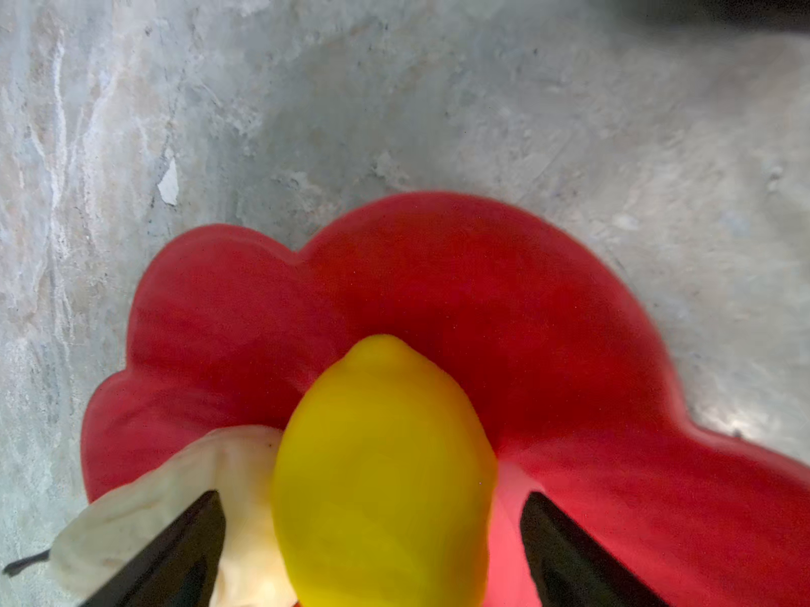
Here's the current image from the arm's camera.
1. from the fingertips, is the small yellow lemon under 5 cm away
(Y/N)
Y
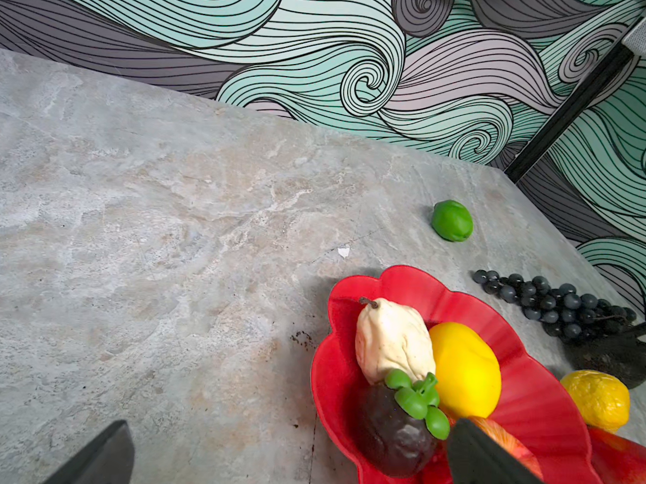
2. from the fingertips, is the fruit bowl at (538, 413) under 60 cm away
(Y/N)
Y
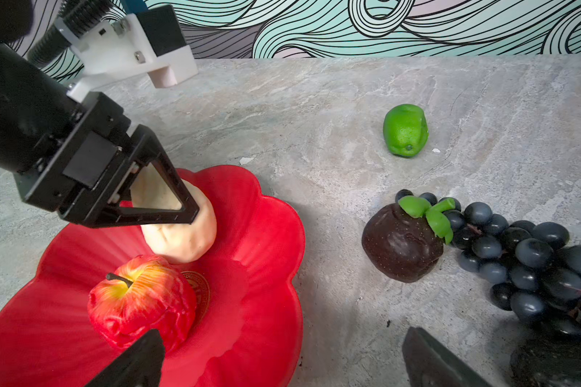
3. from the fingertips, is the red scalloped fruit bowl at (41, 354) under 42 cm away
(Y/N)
Y
